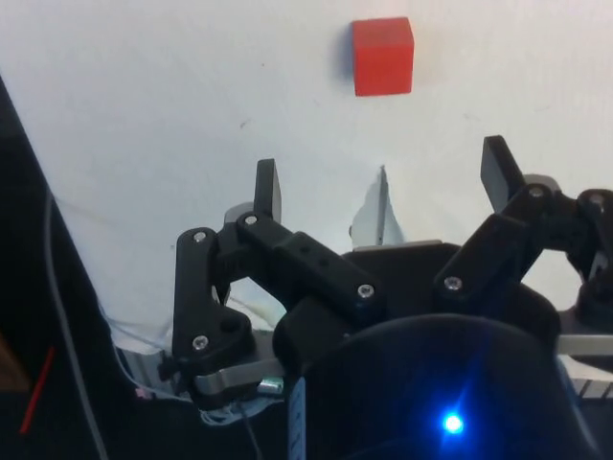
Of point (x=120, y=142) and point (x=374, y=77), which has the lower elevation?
point (x=120, y=142)
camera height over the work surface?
approximately 50.4 centimetres
